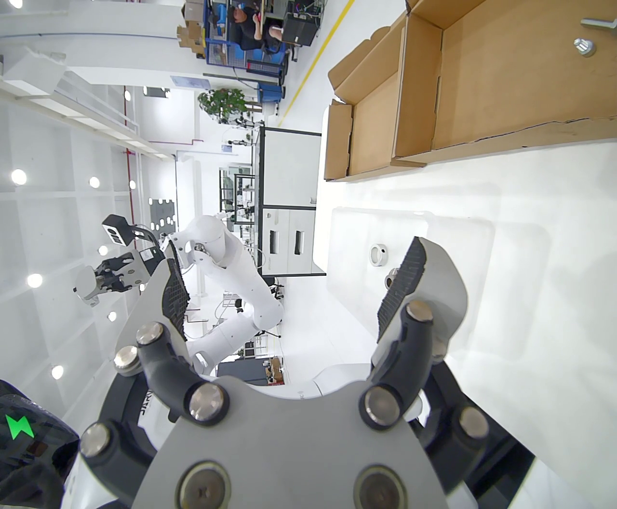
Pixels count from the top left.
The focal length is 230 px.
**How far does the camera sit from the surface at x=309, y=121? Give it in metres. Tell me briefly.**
The surface at x=309, y=121 sits about 3.20 metres away.

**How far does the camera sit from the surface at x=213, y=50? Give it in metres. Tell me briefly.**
3.62 metres, roughly.

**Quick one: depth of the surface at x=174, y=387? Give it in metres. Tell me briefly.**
I'd estimate 0.06 metres.

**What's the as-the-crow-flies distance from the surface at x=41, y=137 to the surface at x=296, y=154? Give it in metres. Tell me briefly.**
That's roughly 4.68 metres.

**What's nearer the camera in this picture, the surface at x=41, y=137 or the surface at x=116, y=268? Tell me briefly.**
The surface at x=116, y=268 is closest.

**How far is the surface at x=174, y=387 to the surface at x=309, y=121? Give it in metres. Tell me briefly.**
Best guess: 3.62 metres.

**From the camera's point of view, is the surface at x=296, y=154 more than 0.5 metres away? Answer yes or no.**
yes

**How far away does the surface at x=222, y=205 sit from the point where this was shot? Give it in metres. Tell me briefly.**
Maybe 5.88 metres.

